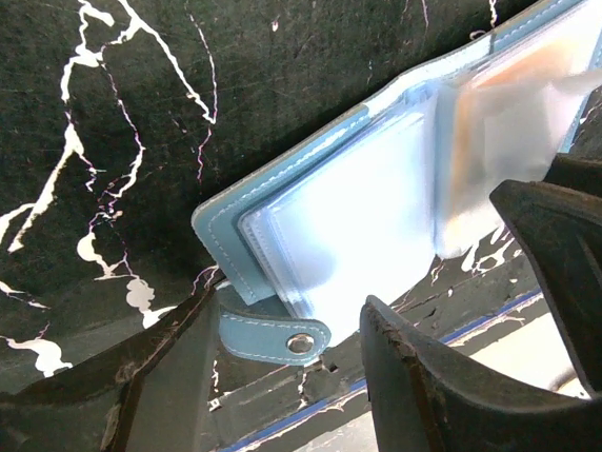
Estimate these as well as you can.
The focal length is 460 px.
Q: Between point [55, 84] and point [94, 256], which is further from where the shot was taken? Tell me briefly.
A: Point [94, 256], by depth.
Q: How far away from the viewer does point [136, 423] sit? Give it in millimetres. Tell me briefly.
A: The depth is 73 millimetres.
Q: Which is nearest the camera out of point [196, 132] and point [461, 243]? Tell me briefly.
A: point [196, 132]
